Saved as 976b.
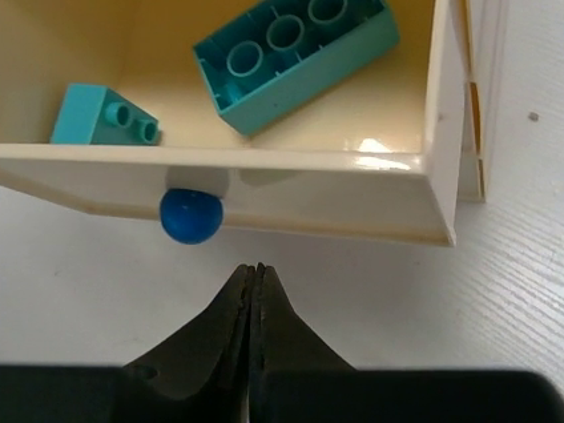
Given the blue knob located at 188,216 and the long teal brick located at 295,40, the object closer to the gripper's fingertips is the blue knob.
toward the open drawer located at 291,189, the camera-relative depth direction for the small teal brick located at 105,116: closer
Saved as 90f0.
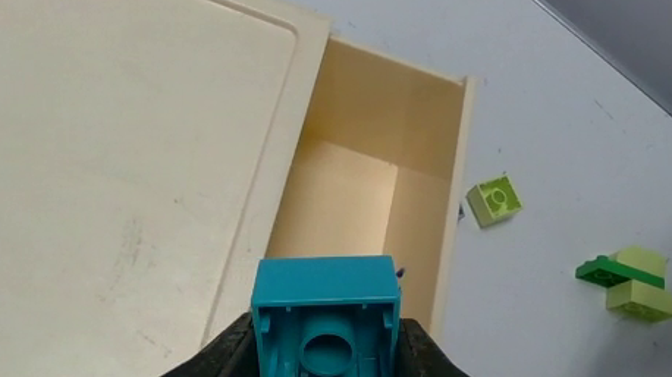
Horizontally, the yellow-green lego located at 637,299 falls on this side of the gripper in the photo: right
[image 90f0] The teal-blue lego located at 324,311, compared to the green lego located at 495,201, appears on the left side in the image.
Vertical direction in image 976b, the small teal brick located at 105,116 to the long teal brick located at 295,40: up.
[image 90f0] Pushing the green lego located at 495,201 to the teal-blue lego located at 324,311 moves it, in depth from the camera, closer
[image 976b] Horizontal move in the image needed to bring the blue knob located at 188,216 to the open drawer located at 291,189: right.
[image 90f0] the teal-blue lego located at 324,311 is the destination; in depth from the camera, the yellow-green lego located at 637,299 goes closer
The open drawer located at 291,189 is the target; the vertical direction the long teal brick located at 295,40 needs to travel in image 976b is down.
